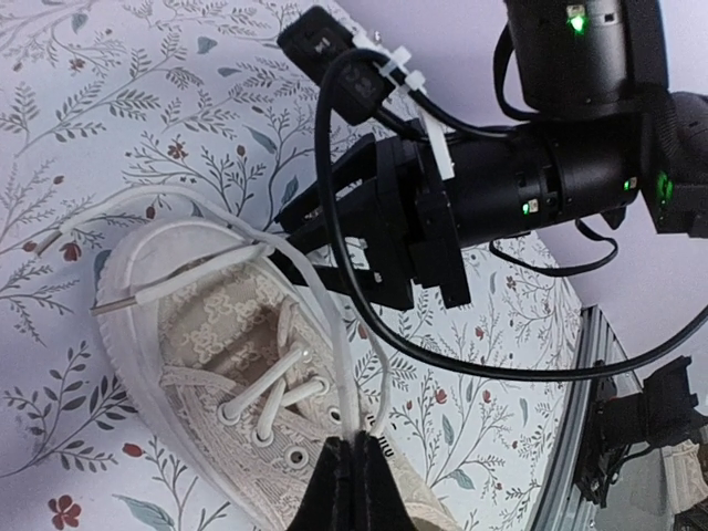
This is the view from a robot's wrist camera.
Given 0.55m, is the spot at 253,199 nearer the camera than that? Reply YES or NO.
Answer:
YES
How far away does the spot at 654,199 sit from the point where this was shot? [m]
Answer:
0.139m
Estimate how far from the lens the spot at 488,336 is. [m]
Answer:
0.321m
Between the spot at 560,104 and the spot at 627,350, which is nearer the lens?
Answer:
the spot at 560,104
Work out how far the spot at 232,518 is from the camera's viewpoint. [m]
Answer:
0.151m
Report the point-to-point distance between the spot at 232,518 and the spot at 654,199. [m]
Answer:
0.258m
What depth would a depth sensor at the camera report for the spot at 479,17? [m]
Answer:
0.415m
